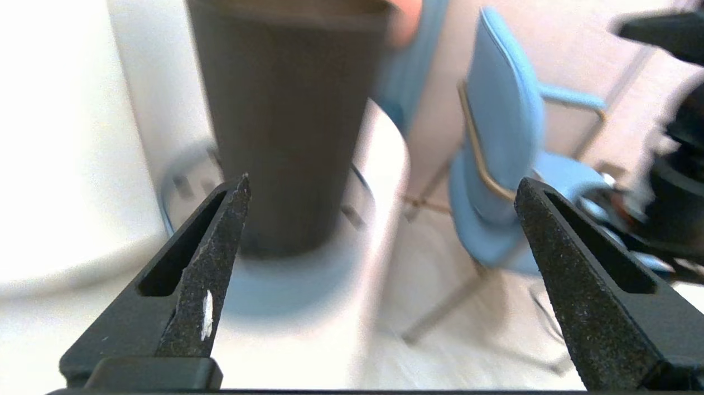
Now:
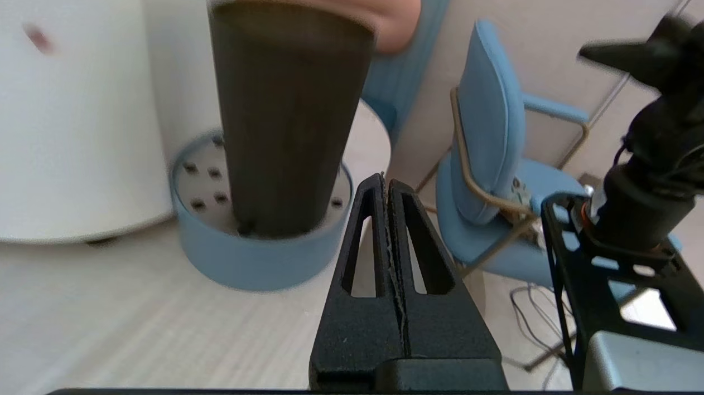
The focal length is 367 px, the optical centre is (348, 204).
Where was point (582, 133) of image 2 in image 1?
[598, 121]
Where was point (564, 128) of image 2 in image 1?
[578, 117]
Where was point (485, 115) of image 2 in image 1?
[499, 107]
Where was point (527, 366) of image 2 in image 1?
[553, 367]
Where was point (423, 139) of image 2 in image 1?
[432, 136]
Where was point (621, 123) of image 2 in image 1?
[641, 108]
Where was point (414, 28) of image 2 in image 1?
[417, 22]
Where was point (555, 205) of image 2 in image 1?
[583, 198]
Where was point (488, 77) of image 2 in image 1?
[501, 66]
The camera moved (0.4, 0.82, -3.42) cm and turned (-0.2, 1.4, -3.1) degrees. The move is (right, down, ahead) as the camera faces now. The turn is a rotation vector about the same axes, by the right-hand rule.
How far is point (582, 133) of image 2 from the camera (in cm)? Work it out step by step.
Match in image 1: (598, 121)
Lens distortion: small
Corrected for the turn = (598, 121) rotated by (0.2, -1.4, 3.1) degrees = (589, 134)
Parallax in x = 589 - 582 = 7 px, too small to triangulate
Estimated depth ≈ 114.1 cm
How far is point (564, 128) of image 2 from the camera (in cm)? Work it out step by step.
Match in image 1: (578, 117)
Lens distortion: small
Corrected for the turn = (578, 117) rotated by (0.2, -1.4, 3.1) degrees = (570, 129)
Parallax in x = 570 - 564 = 6 px, too small to triangulate
Estimated depth ≈ 116.5 cm
